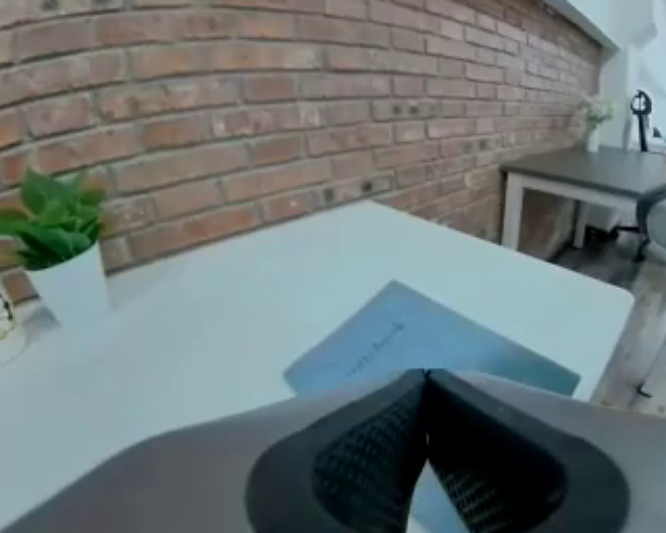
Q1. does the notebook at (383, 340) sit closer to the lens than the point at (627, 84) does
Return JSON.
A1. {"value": true}

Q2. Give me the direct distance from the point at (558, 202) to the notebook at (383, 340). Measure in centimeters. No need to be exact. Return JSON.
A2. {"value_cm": 186}

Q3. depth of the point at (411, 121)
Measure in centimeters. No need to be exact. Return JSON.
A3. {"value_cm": 77}

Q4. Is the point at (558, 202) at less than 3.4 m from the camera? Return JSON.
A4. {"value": true}

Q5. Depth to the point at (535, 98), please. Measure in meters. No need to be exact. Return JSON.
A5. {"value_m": 1.06}

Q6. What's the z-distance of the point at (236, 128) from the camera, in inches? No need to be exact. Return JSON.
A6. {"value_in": 22}

